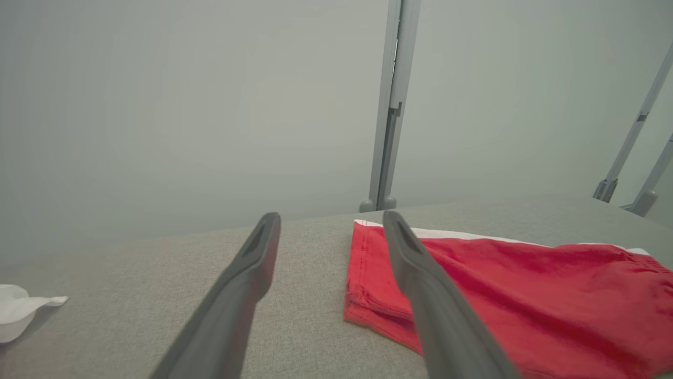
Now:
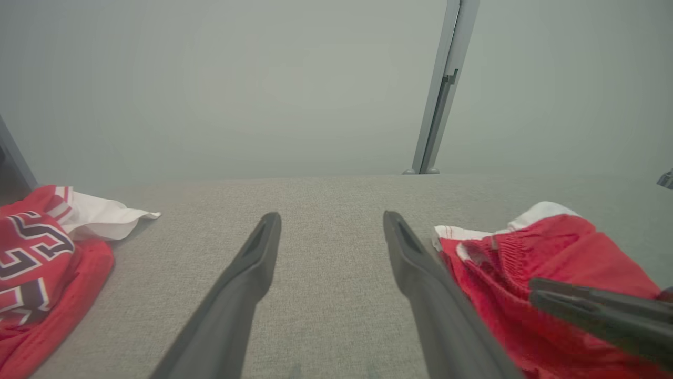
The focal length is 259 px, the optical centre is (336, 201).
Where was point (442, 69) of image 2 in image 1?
[388, 101]
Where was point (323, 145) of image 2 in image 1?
[275, 183]
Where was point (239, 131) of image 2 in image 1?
[180, 176]
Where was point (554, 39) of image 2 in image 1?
[488, 68]
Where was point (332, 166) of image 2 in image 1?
[286, 204]
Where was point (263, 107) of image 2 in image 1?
[205, 150]
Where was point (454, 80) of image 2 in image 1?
[400, 113]
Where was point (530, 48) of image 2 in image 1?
[467, 78]
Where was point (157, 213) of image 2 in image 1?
[63, 298]
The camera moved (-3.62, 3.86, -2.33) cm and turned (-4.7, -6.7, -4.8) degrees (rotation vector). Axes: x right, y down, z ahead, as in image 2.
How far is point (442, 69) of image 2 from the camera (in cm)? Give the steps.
Match in image 1: (388, 101)
Lens distortion: small
Without the rotation = (388, 101) rotated by (4.7, 6.7, 4.8) degrees = (433, 78)
Shift in x = 433 - 442 = -9 px, too small to triangulate
Estimated depth ~ 60.9 cm
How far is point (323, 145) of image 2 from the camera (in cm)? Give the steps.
Match in image 1: (275, 183)
Lens distortion: small
Without the rotation = (275, 183) rotated by (4.7, 6.7, 4.8) degrees = (308, 158)
Shift in x = 308 - 323 = -15 px
Pixels from centre = 308 - 336 = -28 px
Depth = (focal length * move right - pixels from centre * move ahead) / shift = (259 * (-3.62) - (-28) * (-2.33)) / (-15) = (-937.58 - 65.24) / (-15) = -1002.82 / (-15) = 66.9 cm
